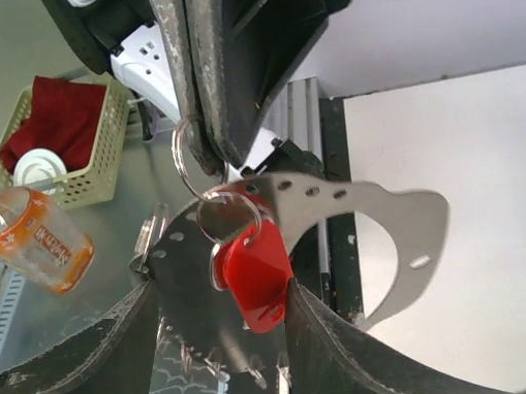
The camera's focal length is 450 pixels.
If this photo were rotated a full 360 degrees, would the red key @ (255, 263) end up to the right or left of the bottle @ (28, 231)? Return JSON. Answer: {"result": "right"}
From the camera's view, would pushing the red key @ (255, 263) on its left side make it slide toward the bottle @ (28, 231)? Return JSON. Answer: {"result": "no"}
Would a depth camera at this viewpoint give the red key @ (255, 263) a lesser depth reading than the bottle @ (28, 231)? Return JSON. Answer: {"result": "yes"}
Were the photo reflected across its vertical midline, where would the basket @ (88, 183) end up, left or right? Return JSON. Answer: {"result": "right"}
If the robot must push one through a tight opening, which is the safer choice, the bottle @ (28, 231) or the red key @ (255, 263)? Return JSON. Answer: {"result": "the red key"}
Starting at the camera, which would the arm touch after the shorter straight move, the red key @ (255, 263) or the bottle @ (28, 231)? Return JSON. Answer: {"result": "the red key"}
